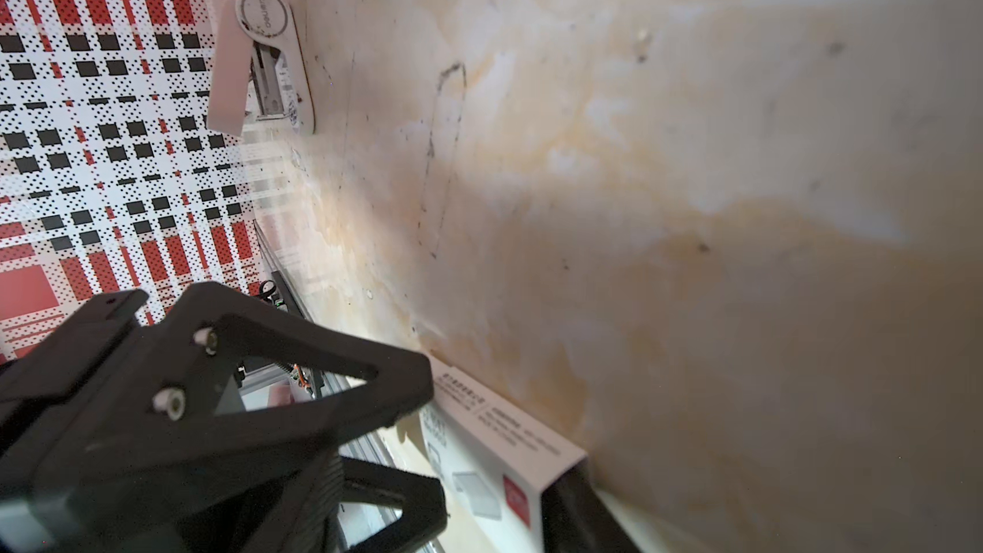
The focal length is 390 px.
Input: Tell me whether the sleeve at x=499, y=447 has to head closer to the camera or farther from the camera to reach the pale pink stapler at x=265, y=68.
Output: farther
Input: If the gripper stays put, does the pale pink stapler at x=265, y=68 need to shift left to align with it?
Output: No.
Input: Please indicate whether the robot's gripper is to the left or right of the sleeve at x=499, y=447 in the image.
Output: left
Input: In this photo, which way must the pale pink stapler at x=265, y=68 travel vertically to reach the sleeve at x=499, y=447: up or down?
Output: down
